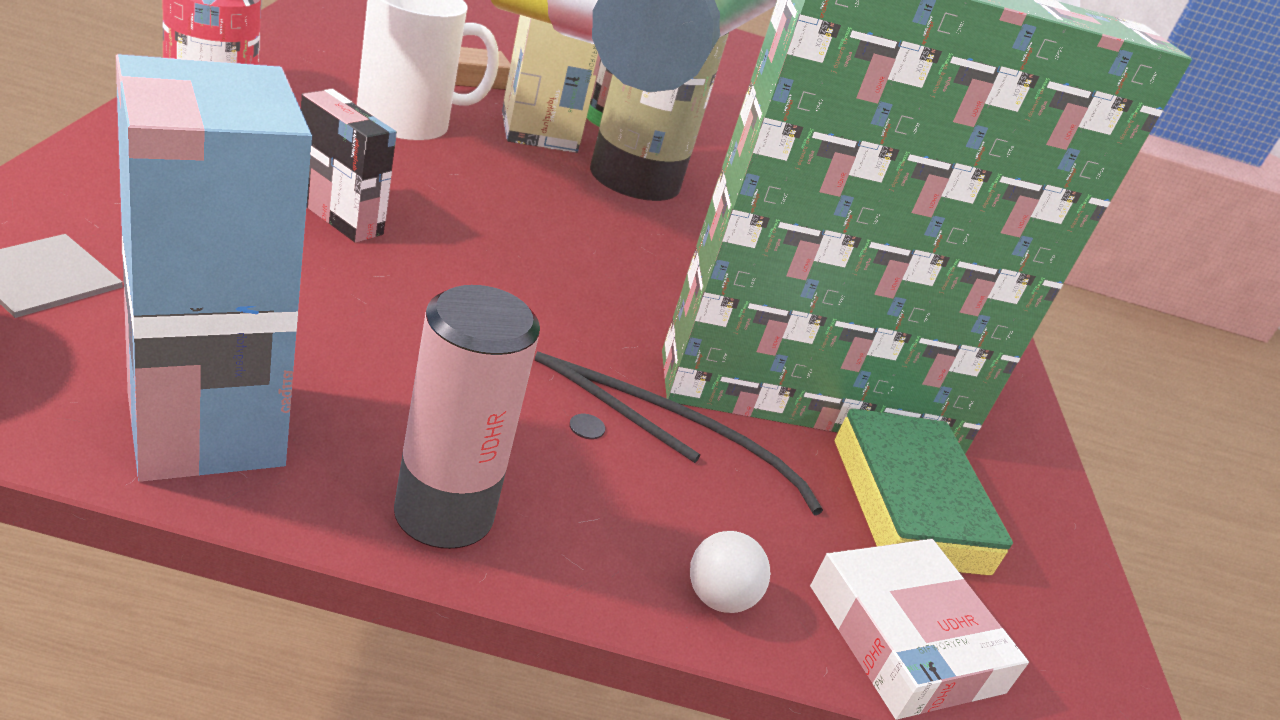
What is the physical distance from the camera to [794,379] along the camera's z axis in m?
0.674

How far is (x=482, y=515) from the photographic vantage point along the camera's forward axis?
51.9 cm

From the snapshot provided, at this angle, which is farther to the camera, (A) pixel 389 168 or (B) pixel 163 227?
(A) pixel 389 168

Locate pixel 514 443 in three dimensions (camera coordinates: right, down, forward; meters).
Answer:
(-0.075, 0.050, 0.608)

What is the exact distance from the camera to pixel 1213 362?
2834 millimetres

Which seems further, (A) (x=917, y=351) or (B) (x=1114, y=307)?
(B) (x=1114, y=307)

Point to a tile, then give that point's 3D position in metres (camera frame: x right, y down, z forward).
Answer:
[50,275], at (-0.358, -0.051, 0.617)

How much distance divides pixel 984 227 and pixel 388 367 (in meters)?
0.375

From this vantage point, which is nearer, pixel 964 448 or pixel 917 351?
pixel 917 351

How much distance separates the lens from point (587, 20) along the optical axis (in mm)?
643

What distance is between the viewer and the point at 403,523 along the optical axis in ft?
1.712

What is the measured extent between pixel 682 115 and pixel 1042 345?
2.042 meters

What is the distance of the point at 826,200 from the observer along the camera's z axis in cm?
59.8

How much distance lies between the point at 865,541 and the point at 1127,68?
30.6 centimetres

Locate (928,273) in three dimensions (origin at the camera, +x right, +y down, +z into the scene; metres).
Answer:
(0.179, -0.054, 0.630)

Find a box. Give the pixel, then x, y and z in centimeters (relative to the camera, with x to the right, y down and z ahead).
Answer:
(348, 164), at (-20.5, -13.8, 71.6)

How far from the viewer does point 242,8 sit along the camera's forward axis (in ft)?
2.625

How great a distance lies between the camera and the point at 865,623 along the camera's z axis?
530 mm

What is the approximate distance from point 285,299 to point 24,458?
0.523ft
